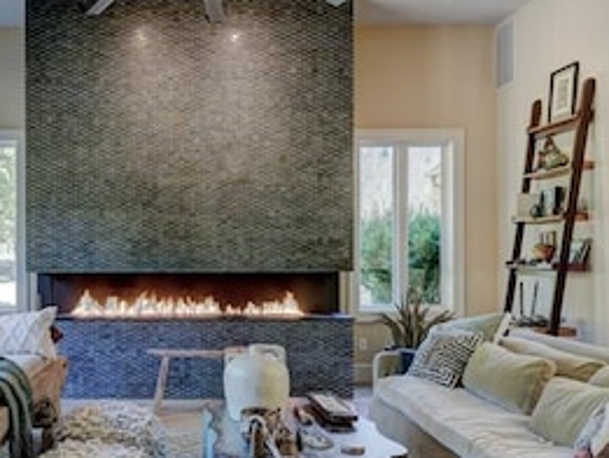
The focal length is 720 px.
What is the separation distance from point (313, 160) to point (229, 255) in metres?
1.12

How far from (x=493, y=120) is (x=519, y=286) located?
1.69m

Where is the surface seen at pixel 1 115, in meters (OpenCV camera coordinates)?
(-3.02, -1.13, 6.83)

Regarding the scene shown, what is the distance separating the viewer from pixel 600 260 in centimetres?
586

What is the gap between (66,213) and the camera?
613cm

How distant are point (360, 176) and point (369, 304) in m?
1.28

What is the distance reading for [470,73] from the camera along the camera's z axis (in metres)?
7.56

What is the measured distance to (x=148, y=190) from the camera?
6.24 metres

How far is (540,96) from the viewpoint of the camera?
6796 millimetres

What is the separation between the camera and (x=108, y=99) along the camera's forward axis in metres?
6.18

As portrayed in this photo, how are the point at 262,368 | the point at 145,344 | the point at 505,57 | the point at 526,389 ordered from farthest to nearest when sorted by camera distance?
the point at 505,57, the point at 145,344, the point at 526,389, the point at 262,368

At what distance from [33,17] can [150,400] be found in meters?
3.47

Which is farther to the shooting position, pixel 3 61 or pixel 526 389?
pixel 3 61

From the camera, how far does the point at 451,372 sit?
4294 mm

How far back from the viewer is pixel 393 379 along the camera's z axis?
456 cm

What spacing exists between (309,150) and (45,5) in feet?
8.60

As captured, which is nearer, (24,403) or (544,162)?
(24,403)

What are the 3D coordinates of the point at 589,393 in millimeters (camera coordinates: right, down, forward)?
(1148, 689, 3228)

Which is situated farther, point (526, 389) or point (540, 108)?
point (540, 108)

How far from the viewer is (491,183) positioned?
24.9ft

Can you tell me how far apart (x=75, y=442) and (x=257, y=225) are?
11.2ft

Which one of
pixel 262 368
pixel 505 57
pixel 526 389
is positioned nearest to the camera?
pixel 262 368

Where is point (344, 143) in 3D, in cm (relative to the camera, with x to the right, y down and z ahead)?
(31, -74, 652)
